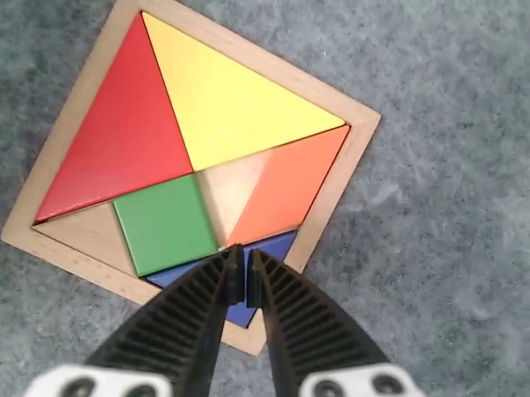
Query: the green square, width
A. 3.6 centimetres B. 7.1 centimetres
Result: A
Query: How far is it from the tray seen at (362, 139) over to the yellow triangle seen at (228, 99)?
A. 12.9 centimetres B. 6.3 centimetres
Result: B
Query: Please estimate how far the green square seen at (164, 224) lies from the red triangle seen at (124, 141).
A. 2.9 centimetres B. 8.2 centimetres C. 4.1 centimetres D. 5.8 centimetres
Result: C
